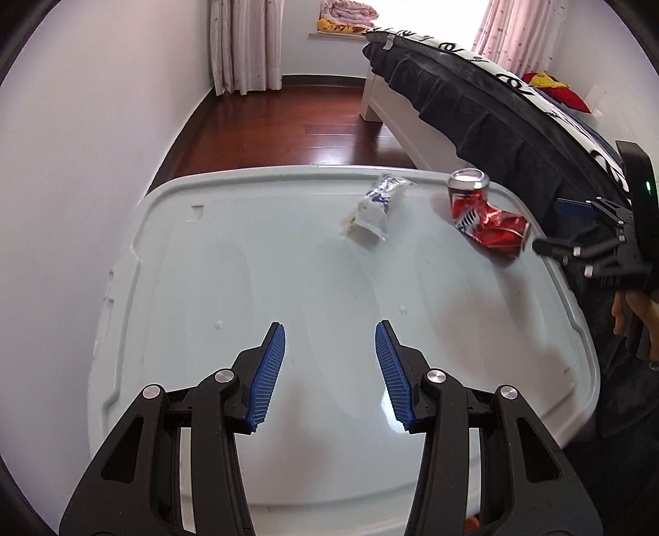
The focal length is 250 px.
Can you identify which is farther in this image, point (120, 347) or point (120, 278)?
point (120, 278)

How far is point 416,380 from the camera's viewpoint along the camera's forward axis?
3.04 inches

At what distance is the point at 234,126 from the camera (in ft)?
3.689

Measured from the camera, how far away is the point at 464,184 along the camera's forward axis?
289mm

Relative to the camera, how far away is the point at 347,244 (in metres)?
0.282

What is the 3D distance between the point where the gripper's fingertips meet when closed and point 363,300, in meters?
0.120

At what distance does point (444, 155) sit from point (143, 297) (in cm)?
79.9

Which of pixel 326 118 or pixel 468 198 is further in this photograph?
pixel 326 118

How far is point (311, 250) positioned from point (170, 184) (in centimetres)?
23.7

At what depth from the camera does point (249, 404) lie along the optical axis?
68mm

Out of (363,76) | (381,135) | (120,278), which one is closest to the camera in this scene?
(120,278)

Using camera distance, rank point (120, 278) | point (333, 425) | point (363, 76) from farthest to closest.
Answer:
point (363, 76)
point (120, 278)
point (333, 425)

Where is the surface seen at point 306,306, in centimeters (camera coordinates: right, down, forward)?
(-2.4, 3.6, 23.6)

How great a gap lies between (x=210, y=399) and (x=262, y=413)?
0.020 metres

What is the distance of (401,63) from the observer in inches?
26.09

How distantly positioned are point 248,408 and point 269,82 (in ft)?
6.276

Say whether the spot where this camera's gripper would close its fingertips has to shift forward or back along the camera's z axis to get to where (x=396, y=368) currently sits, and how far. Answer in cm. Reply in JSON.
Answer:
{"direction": "back", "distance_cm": 4.5}

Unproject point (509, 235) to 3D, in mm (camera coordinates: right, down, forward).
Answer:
(231, -41, 269)

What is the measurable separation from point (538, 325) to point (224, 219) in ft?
1.401

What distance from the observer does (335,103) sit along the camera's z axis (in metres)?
1.387

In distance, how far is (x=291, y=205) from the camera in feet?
1.000

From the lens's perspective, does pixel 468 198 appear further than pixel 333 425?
Yes

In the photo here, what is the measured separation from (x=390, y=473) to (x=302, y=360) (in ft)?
0.419

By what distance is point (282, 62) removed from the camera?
1360mm

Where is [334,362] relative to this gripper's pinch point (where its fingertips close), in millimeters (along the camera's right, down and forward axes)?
(3, 47, 79)

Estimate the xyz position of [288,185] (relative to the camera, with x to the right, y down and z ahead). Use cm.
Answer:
(-5.8, -11.0, 32.5)

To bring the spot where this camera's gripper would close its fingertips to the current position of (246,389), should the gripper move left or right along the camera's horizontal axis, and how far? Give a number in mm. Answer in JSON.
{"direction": "left", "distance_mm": 28}
